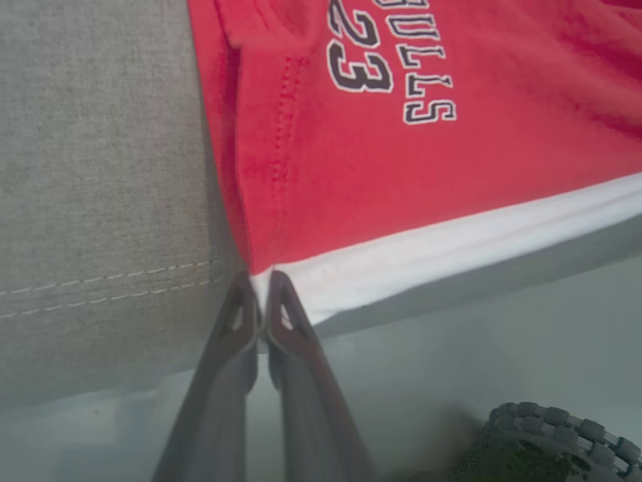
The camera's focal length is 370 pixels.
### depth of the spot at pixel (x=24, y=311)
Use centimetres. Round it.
roughly 10 cm

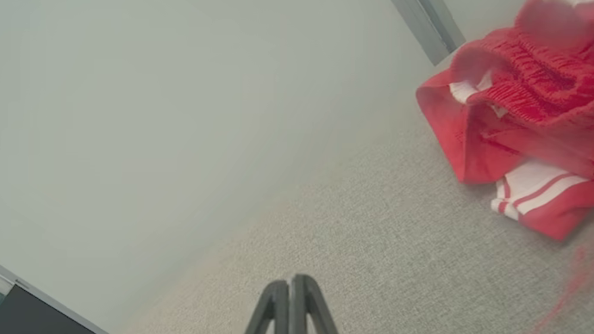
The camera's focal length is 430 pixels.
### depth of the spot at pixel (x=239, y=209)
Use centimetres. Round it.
roughly 90 cm

